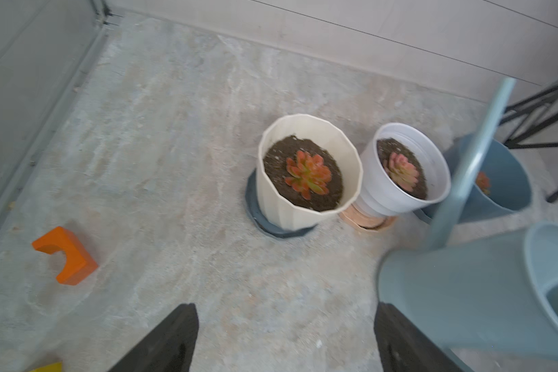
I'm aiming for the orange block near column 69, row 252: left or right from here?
Left.
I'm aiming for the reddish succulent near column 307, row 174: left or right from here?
Right.
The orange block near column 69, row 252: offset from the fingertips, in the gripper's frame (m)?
Left: 0.253 meters, down: 0.100 meters, forward: 0.139 meters.
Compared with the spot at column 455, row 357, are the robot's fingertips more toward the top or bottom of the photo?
Top.
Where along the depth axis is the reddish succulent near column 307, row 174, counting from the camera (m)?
0.306 meters.
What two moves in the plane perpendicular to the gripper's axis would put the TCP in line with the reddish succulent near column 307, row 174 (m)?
Right: 0.027 meters, down: 0.042 meters.
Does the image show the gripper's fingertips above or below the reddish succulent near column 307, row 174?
Below.
